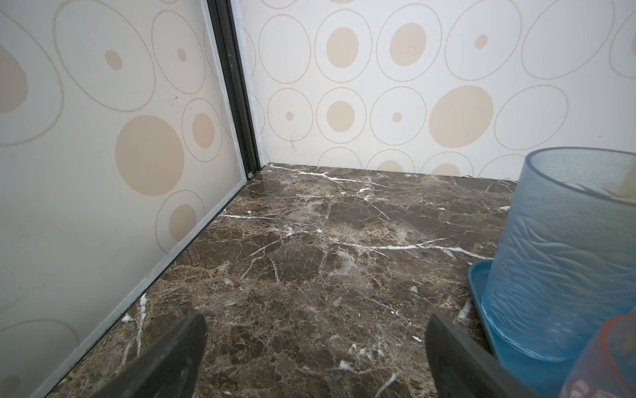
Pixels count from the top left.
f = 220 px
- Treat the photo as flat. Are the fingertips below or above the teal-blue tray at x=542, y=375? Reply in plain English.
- In the photo, the fingertips are above the teal-blue tray at x=542, y=375.
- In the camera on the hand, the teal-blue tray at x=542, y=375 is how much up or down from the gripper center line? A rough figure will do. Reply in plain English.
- Looking through the wrist camera, the vertical separation between the gripper's forward line and the teal-blue tray at x=542, y=375 is 10 cm down.
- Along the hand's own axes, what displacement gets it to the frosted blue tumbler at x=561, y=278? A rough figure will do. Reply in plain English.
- Using the gripper's own axes, the move from the fingertips to the frosted blue tumbler at x=561, y=278 is 17 cm right, 3 cm down and 5 cm forward.
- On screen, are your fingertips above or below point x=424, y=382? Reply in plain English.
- In the picture, the fingertips are above point x=424, y=382.
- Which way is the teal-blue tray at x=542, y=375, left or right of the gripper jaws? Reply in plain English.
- With the gripper as reference, the teal-blue tray at x=542, y=375 sits to the right.
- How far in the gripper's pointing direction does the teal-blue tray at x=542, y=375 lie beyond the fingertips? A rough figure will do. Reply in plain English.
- The approach-axis offset between the TCP and the teal-blue tray at x=542, y=375 is 3 cm.
